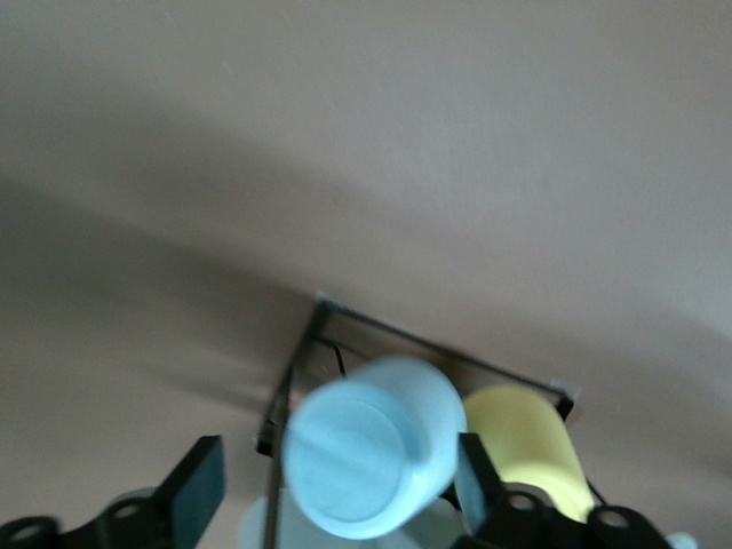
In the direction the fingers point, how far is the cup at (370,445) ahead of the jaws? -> Roughly 2.2cm.
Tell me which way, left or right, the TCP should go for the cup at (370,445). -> Right.
